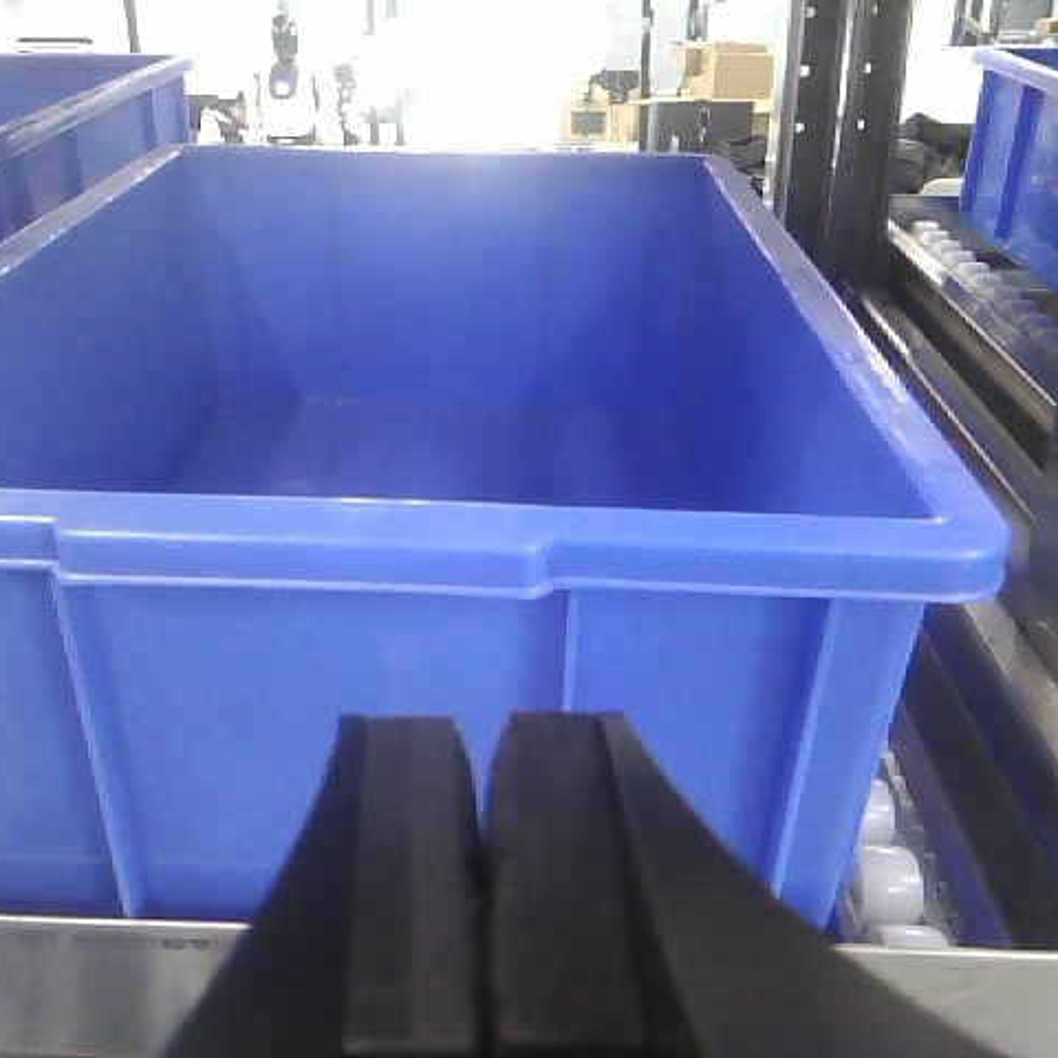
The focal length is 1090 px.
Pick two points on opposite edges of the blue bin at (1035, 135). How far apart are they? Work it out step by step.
Physical size ~ 20.4 cm
Opposite edges: (1017, 261), (1048, 50)
Apparent size = sqrt((1048 - 1017)**2 + (261 - 50)**2) = 213 px
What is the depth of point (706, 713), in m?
0.315
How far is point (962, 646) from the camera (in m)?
0.497
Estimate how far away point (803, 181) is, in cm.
100.8
